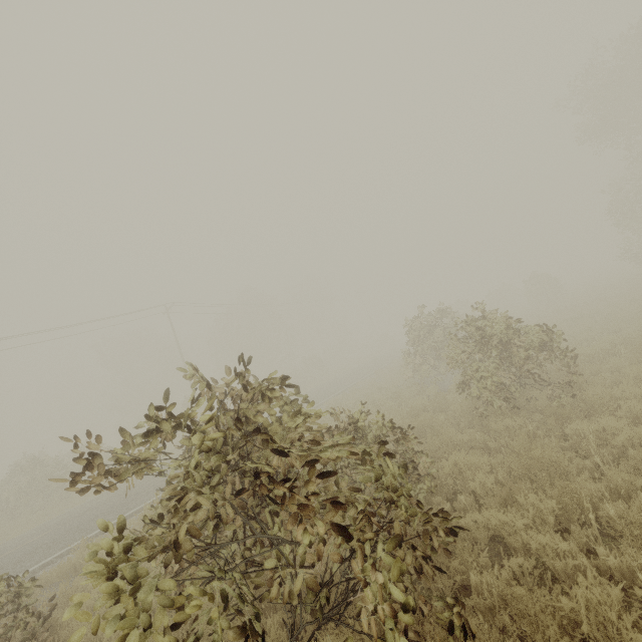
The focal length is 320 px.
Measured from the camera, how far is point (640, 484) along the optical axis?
4289 millimetres

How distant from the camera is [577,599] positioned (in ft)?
10.1

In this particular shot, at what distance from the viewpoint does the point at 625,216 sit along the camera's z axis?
25.0 m

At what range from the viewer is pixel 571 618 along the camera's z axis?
290 cm

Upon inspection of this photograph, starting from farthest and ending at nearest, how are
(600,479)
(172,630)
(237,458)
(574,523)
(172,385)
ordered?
(172,385), (600,479), (574,523), (237,458), (172,630)

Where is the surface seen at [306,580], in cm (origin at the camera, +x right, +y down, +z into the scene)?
(-13, 228, 282)

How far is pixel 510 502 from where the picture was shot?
4910mm

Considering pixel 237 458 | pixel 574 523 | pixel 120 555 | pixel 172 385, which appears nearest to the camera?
pixel 120 555

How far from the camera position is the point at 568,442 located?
620 centimetres

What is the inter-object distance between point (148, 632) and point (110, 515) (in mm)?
12318

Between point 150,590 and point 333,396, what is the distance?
1982cm

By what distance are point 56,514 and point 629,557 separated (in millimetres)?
21966

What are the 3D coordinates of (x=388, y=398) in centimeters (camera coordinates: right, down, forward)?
(329, 378, 1562)

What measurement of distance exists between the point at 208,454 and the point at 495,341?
7.78 metres

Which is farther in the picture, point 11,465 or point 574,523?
point 11,465

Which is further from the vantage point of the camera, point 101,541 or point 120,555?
point 120,555

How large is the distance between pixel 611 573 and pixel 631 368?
19.8 feet

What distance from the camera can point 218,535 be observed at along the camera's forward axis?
15.4ft

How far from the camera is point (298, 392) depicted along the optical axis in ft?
16.0
